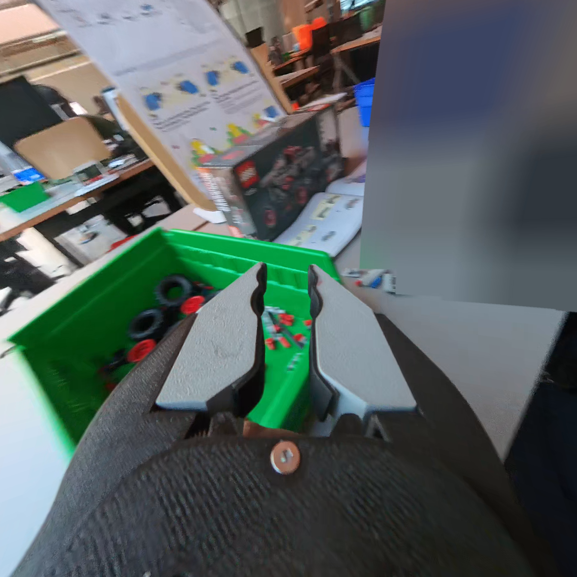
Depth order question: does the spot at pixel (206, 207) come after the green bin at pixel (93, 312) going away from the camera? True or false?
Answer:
True.
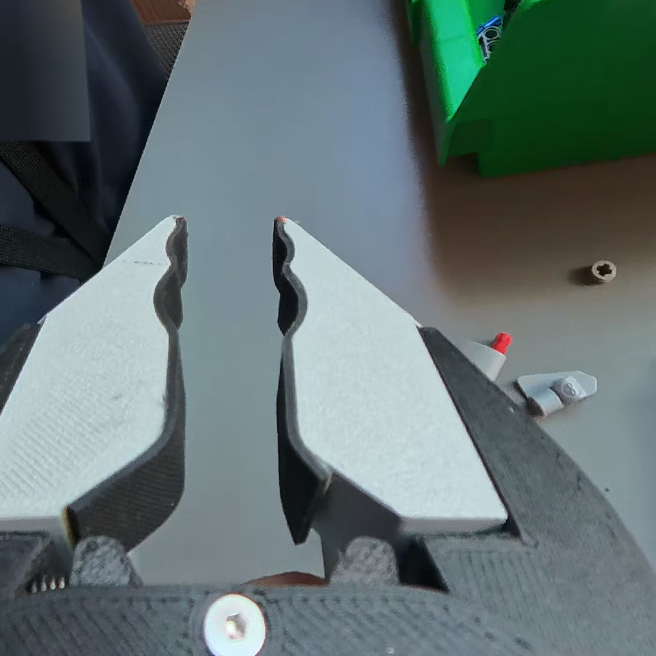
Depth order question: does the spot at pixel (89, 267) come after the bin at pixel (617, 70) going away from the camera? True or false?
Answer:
True.
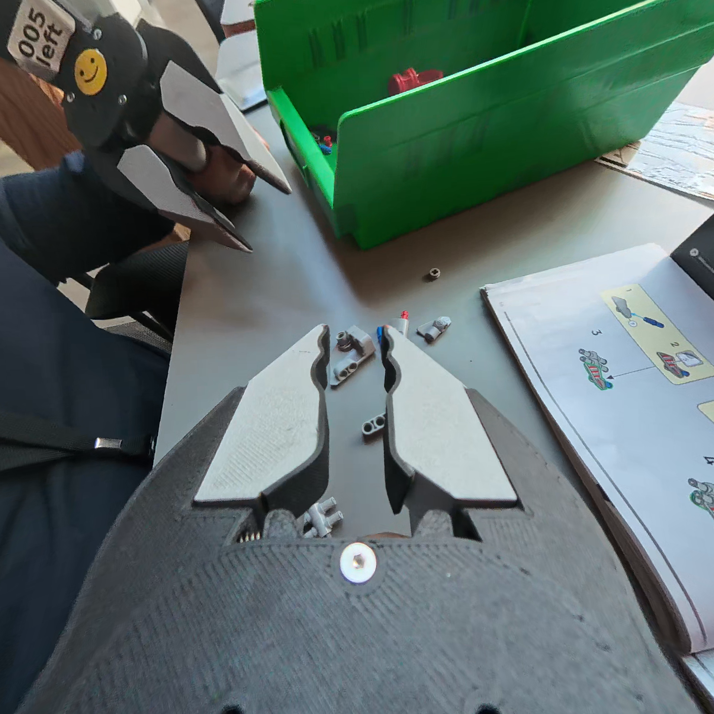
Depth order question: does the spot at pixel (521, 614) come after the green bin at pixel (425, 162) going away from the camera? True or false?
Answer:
False.
